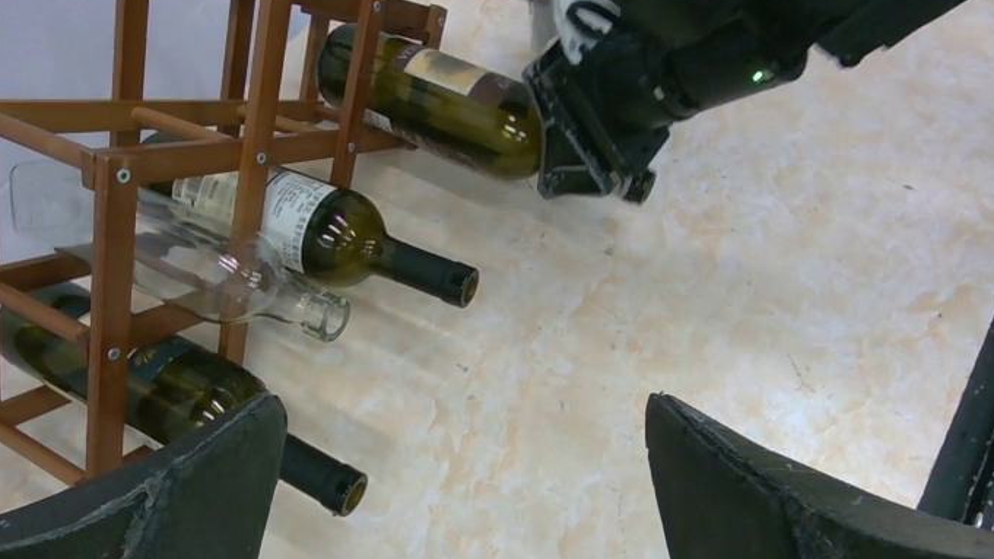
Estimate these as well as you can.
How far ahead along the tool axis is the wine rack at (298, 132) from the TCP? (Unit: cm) 33.0 cm
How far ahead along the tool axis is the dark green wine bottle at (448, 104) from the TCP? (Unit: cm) 35.5 cm
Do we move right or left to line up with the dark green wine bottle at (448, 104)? left
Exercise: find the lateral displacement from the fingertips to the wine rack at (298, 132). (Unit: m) 0.121 m left
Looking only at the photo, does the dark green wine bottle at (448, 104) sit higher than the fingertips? yes
